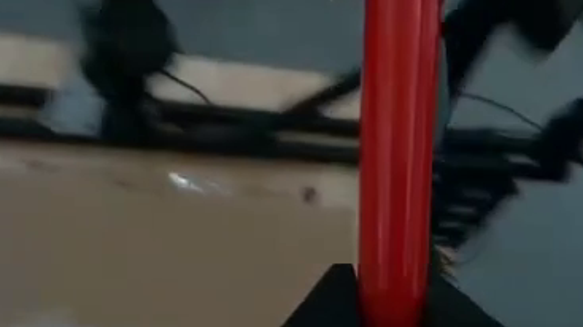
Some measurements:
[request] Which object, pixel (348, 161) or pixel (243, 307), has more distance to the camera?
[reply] pixel (348, 161)
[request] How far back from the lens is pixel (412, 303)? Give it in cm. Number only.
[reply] 8.2
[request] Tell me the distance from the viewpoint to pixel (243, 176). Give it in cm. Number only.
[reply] 64.8
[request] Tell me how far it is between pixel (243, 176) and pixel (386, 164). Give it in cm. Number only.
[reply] 57.0
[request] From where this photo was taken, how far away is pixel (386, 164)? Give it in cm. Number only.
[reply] 8.3
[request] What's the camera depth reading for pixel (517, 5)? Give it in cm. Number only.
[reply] 15.1
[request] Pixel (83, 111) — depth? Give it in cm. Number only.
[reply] 61.0
